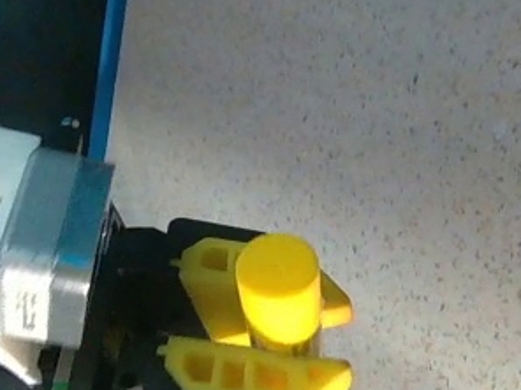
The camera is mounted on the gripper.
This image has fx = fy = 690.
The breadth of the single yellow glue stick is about 1 inch.
